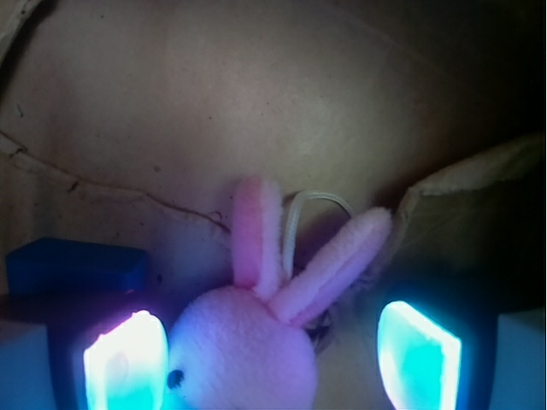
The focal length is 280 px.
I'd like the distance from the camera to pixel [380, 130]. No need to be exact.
roughly 3 inches
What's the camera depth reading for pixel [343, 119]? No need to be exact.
roughly 3 inches
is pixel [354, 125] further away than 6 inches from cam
nope
